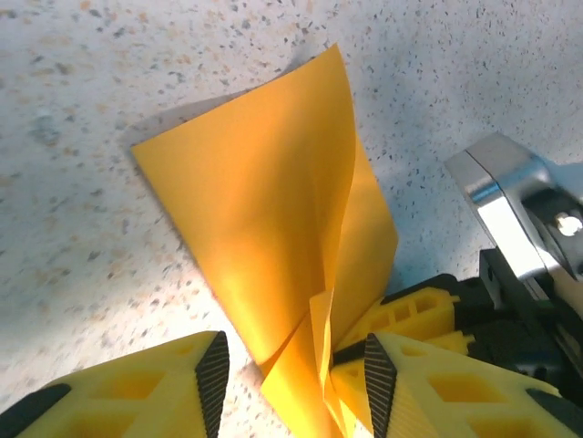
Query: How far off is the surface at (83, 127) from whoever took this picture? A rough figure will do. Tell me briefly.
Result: It's about 11 centimeters away.
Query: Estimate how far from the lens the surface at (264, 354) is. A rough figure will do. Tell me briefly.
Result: Maybe 15 centimeters.
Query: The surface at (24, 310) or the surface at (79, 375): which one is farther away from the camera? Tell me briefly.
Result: Looks like the surface at (24, 310).
